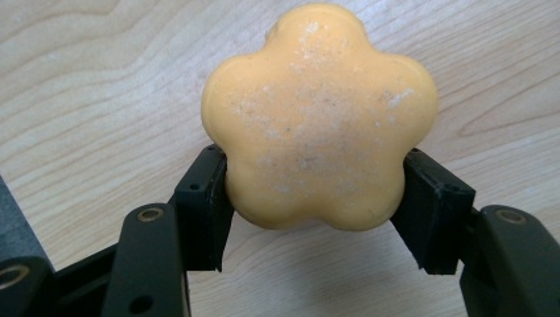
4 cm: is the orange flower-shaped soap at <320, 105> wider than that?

Yes.

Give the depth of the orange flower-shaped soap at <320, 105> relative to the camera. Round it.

7 cm.

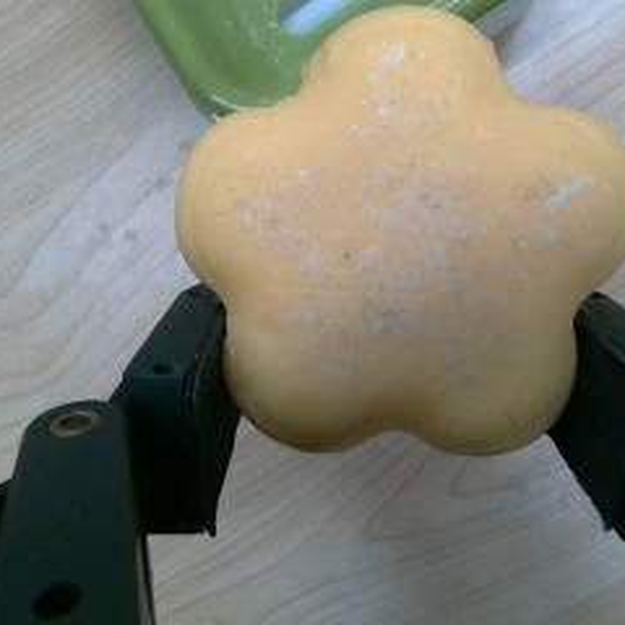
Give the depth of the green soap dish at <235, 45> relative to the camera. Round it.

14 cm.

